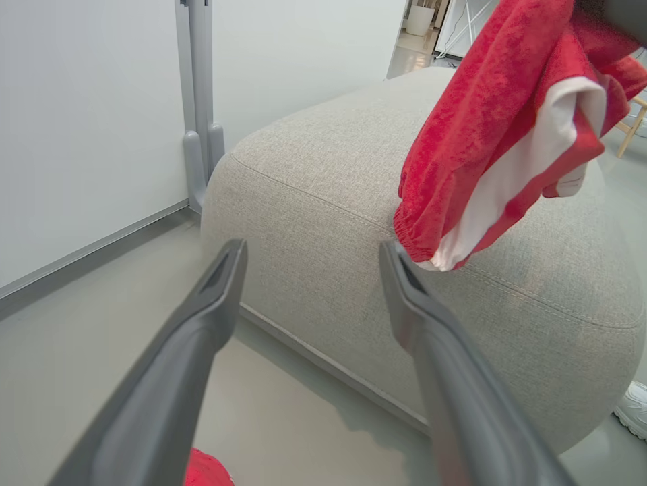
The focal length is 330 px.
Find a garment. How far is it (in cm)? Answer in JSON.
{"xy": [547, 79], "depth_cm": 17.5}
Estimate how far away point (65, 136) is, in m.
0.499
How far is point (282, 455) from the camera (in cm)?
45.9
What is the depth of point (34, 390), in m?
0.468
